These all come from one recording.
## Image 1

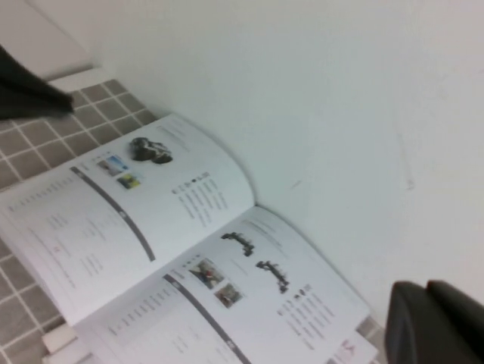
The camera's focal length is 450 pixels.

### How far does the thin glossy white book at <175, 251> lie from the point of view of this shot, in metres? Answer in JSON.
{"value_m": 0.559}

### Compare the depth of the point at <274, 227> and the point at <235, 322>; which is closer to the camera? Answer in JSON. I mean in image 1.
{"value": "point at <235, 322>"}

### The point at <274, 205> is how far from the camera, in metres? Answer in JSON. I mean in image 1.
{"value_m": 0.627}

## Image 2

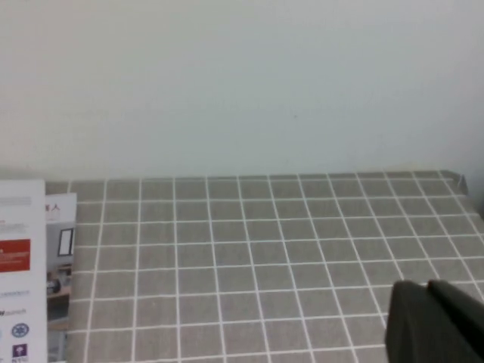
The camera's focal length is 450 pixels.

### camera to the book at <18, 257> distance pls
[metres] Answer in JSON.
{"value_m": 0.538}

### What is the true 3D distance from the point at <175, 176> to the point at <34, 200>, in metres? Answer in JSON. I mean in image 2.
{"value_m": 0.194}

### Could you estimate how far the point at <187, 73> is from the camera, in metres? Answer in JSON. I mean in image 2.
{"value_m": 0.563}

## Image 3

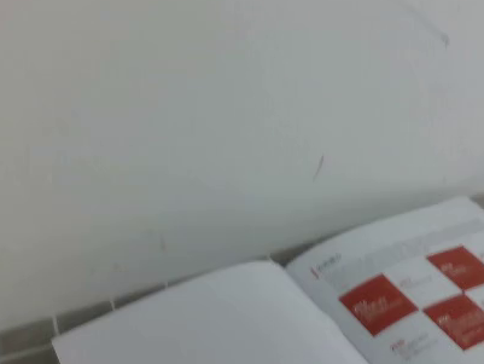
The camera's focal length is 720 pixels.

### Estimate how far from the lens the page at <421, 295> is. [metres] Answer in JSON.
{"value_m": 0.583}

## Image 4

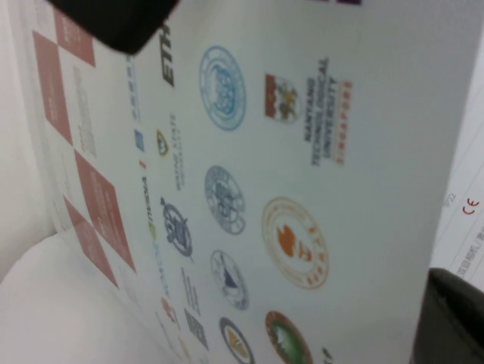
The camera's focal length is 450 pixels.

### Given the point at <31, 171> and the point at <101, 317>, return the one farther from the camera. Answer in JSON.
{"value": "point at <31, 171>"}

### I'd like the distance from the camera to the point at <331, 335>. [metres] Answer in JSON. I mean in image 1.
{"value_m": 0.542}

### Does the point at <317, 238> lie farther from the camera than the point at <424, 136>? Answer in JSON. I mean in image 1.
{"value": true}

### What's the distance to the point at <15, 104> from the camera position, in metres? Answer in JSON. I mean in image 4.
{"value_m": 0.302}

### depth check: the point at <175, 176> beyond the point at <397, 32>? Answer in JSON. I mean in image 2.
{"value": true}

